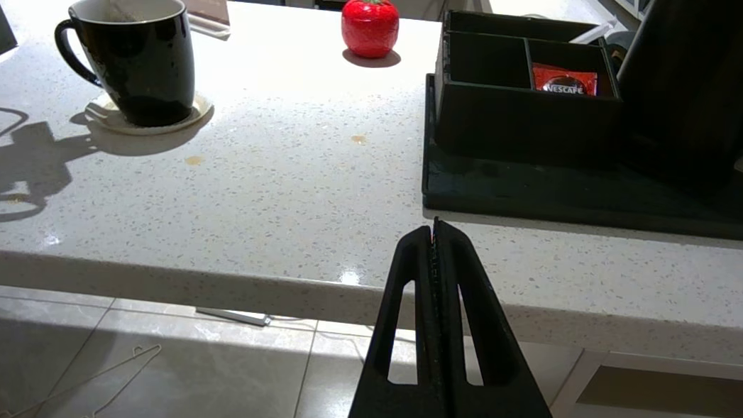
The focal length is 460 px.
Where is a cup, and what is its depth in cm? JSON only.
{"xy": [133, 33], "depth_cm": 36.6}
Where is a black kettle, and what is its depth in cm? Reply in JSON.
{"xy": [717, 54], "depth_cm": 35.9}
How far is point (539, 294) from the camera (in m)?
0.307
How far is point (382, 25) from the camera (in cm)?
56.3
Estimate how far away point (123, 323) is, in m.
1.289
